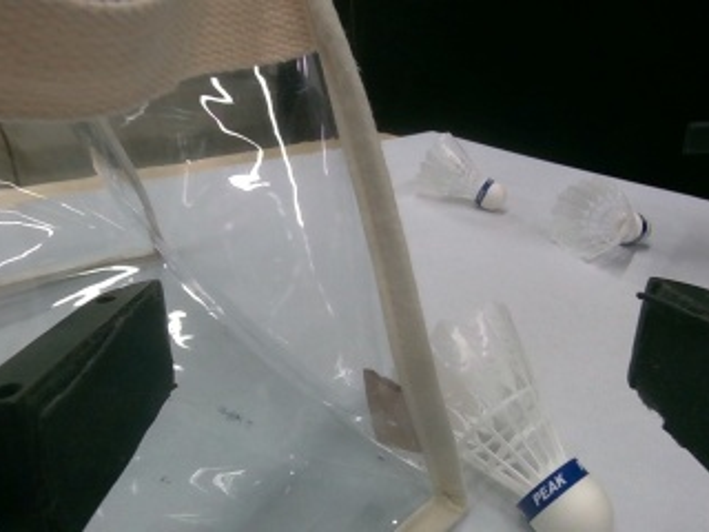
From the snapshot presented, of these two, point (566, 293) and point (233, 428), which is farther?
point (566, 293)

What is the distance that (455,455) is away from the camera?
0.155 metres

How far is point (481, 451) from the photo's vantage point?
0.189 m

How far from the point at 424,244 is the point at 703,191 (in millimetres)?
495

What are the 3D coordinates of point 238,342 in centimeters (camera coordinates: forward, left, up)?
(24.4, 5.9, -3.9)

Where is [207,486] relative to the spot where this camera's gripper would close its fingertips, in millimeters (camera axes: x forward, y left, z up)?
(58, 62, -72)

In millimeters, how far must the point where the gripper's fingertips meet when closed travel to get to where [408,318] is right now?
22

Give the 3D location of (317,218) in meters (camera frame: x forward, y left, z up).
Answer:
(0.395, 0.030, 0.039)

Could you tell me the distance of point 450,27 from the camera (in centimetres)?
88.1

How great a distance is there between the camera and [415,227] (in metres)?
0.398

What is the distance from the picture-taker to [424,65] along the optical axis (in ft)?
3.104

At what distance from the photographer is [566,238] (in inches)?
15.45

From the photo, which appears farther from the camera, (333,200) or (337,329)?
(333,200)

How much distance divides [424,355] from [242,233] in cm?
24.9

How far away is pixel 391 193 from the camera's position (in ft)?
0.429

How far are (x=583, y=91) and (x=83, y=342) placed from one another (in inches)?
32.00

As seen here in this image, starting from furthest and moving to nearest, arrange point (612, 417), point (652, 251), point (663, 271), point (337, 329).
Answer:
point (652, 251) → point (663, 271) → point (337, 329) → point (612, 417)

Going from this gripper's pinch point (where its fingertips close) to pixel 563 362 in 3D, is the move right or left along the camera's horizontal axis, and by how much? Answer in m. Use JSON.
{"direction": "right", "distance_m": 0.101}

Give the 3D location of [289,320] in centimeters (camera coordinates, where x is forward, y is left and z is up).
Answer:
(26.7, 3.6, -3.0)

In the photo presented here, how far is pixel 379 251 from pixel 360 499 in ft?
0.309

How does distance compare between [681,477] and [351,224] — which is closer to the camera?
[681,477]

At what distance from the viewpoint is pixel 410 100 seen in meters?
0.991

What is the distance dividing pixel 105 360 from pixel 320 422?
14.4 cm

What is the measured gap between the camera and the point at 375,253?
132 mm

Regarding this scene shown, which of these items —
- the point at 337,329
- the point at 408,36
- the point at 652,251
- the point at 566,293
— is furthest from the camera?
the point at 408,36

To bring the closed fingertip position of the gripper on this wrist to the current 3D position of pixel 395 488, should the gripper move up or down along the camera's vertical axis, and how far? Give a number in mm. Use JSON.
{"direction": "down", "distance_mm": 74}

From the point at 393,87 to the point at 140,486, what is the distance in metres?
0.975
